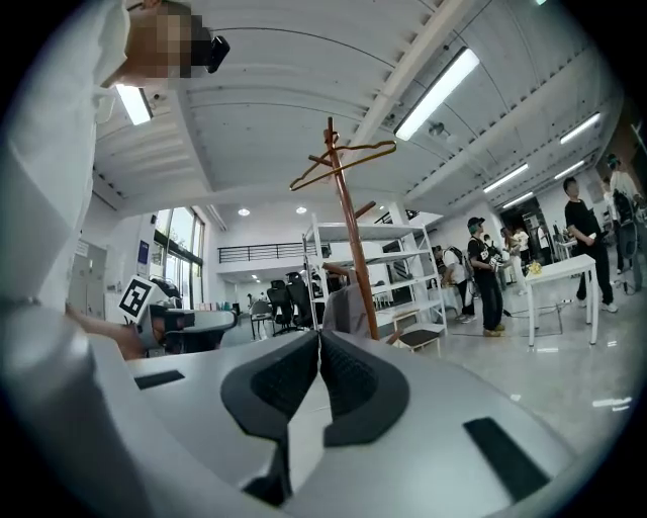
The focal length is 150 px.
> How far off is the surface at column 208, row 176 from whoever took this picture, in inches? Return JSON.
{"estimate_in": 66.2}
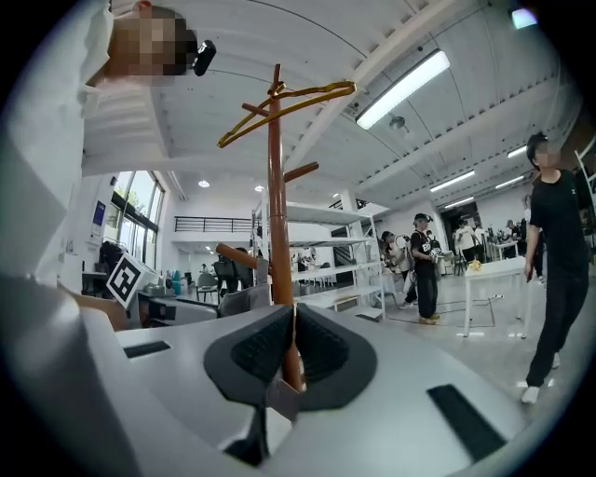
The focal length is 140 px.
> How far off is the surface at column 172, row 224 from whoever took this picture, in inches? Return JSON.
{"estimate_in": 225.9}
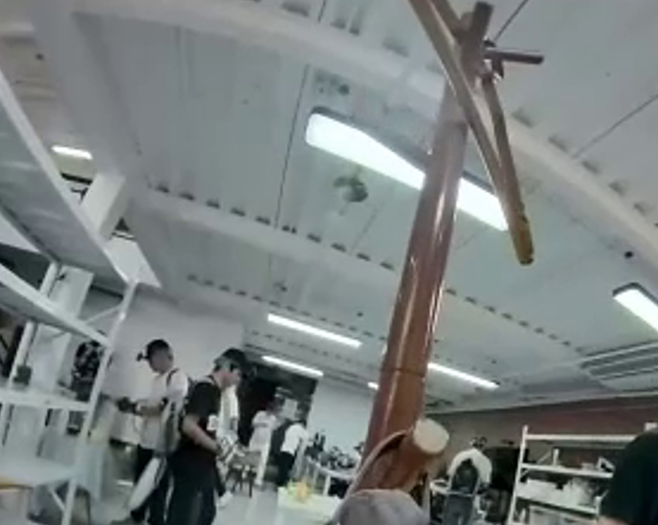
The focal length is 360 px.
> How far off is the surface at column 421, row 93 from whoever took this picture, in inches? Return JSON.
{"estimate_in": 65.6}
